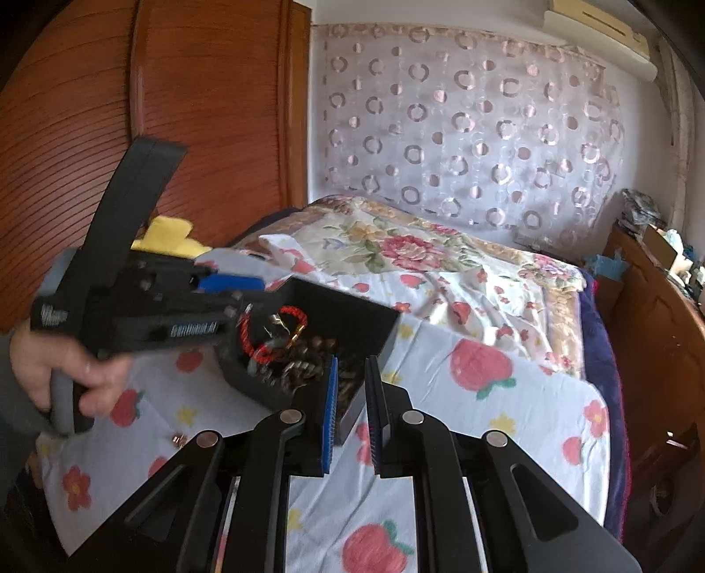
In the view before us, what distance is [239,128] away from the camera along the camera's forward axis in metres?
0.88

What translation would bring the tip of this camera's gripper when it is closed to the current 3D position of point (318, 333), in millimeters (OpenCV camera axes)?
(-38, 5, 178)

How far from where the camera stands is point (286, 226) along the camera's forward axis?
1.09m

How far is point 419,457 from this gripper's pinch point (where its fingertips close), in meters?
0.07

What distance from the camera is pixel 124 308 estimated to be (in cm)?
9.6

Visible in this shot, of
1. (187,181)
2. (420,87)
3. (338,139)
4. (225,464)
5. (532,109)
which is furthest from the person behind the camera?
(338,139)

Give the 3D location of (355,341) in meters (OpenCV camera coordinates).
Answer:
(0.005, 0.047, 0.288)

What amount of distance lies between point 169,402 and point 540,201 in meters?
2.10

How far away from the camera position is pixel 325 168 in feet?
6.96

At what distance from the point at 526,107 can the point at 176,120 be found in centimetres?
192.1

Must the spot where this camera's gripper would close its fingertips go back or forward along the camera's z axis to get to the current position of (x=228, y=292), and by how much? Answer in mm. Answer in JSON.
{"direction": "forward", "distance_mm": 39}

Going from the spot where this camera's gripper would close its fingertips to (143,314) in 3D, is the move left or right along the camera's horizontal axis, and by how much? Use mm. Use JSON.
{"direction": "left", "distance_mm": 99}

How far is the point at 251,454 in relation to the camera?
0.06 m

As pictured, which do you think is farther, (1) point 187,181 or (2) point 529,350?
(1) point 187,181

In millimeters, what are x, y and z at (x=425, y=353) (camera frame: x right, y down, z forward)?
(82, 62, 289)

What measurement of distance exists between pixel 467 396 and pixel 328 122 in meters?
2.24

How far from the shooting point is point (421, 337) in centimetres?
30.7

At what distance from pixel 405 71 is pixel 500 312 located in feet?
5.78

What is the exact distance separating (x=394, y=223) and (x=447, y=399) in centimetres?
110.4

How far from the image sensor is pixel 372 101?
162.9 centimetres

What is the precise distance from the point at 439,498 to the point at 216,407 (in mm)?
241

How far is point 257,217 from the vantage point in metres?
1.18

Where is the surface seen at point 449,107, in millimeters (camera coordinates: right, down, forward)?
(666, -1293, 1429)

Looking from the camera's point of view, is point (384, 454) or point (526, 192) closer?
point (384, 454)

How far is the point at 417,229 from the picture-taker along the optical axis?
122.2 centimetres

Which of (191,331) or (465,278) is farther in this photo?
(465,278)

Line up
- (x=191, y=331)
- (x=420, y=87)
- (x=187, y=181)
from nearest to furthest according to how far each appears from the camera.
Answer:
(x=191, y=331)
(x=187, y=181)
(x=420, y=87)
